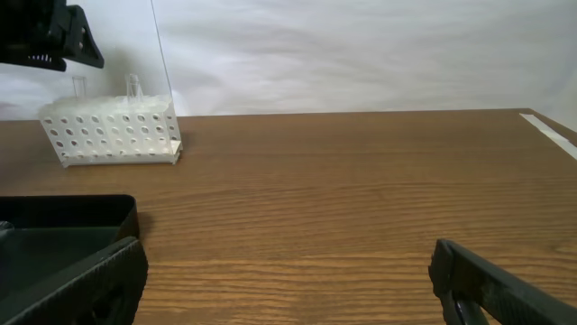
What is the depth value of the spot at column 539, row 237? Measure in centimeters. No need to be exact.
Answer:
Depth: 33 cm.
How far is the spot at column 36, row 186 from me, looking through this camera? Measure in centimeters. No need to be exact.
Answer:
Roughly 42 cm from the viewpoint.
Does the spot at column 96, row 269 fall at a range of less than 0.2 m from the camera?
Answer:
yes
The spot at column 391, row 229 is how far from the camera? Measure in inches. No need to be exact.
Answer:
Close to 14 in.
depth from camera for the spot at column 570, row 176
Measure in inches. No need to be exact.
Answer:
That's 17 in.
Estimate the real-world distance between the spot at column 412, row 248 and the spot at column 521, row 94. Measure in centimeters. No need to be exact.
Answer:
Just about 54 cm.
